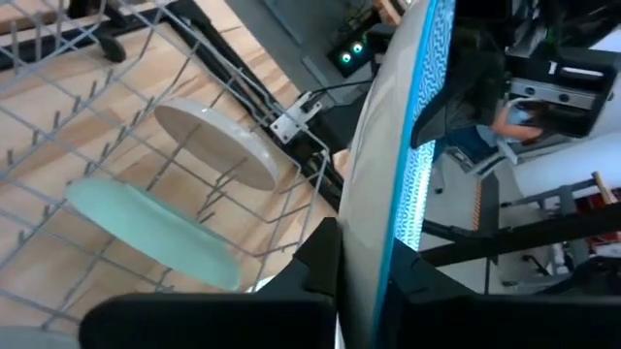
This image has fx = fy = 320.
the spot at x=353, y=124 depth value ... 60.6 centimetres
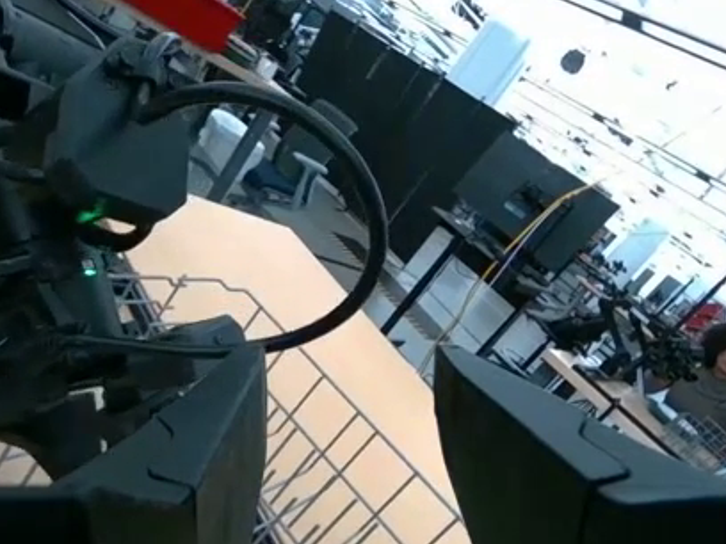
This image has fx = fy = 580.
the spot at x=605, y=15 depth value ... 378.9 centimetres
